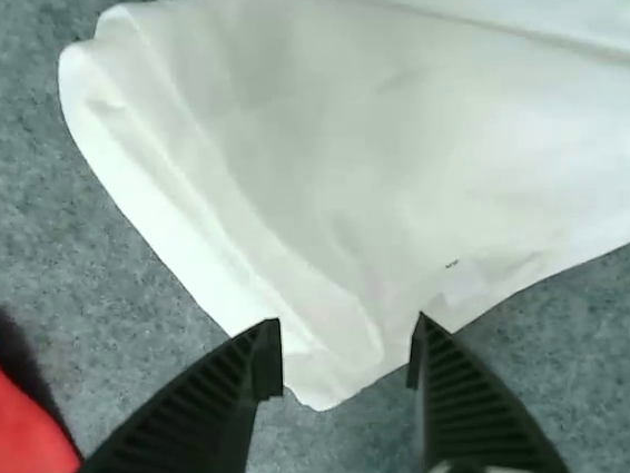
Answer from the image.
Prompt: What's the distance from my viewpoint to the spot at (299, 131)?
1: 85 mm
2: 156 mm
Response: 2: 156 mm

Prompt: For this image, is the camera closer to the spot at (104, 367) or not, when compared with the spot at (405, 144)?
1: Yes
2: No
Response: 2: No

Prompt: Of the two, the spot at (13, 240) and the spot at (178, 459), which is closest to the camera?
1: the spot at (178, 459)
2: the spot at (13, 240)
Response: 1: the spot at (178, 459)

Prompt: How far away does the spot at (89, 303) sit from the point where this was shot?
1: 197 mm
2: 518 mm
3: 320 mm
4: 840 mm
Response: 1: 197 mm

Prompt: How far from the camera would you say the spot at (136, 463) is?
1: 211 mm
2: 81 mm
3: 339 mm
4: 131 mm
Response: 2: 81 mm

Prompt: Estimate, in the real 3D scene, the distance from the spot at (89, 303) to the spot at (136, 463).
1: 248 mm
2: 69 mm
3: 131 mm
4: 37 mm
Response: 3: 131 mm

